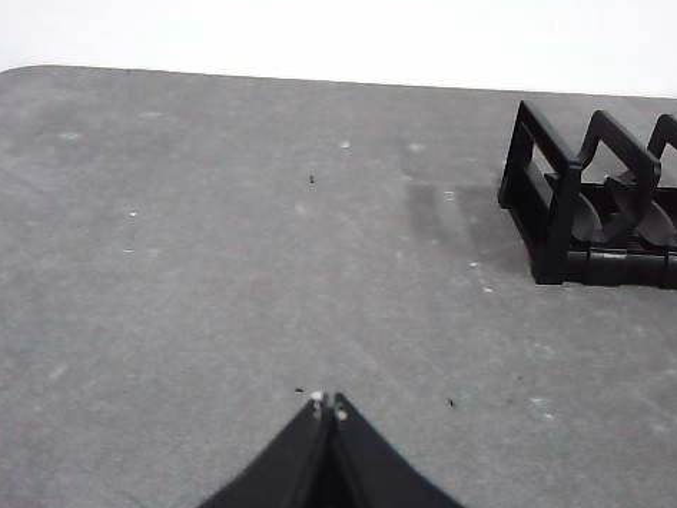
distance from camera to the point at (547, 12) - 72.1 centimeters.
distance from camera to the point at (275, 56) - 72.9 centimeters.
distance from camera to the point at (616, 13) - 72.6 centimeters.
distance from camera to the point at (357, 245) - 42.8 centimeters.
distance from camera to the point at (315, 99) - 68.4 centimeters.
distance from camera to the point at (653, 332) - 36.7 centimeters.
